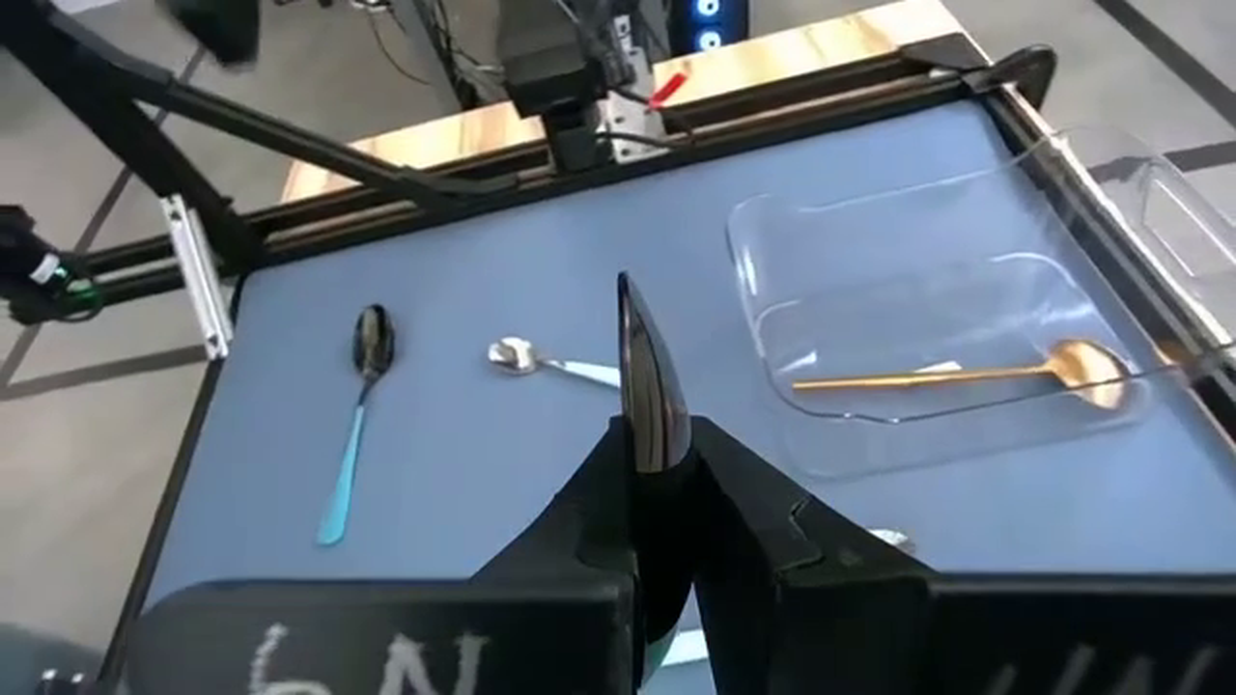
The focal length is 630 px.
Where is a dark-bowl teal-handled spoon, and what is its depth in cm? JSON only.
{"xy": [375, 329], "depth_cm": 53.2}
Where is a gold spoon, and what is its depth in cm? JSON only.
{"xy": [1084, 363], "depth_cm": 39.6}
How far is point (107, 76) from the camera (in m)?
0.482
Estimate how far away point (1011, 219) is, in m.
0.487
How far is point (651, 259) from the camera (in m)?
0.543
